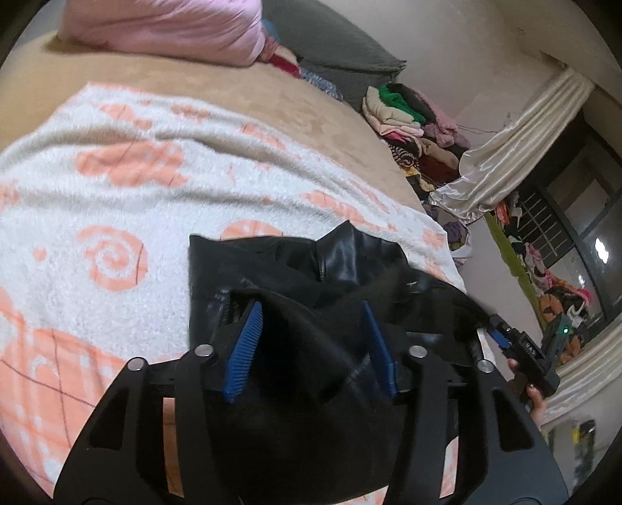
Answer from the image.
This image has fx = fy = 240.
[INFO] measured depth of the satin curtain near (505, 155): 1.325 metres
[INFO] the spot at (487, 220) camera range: 1.621 metres
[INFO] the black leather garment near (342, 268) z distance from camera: 0.289 metres
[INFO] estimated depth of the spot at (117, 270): 0.148 metres
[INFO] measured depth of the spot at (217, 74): 0.546 metres
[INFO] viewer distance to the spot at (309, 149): 0.509 metres
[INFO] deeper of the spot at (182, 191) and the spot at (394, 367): the spot at (182, 191)
